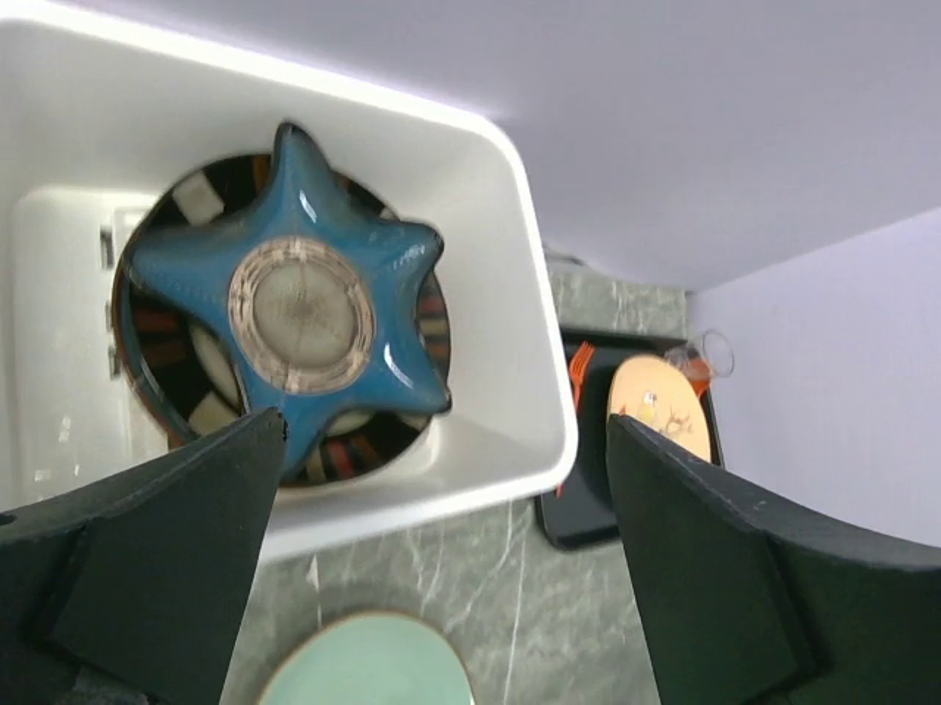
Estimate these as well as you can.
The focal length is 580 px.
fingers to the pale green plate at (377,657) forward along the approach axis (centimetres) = 2
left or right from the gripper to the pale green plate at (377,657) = left
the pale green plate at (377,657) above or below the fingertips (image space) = below
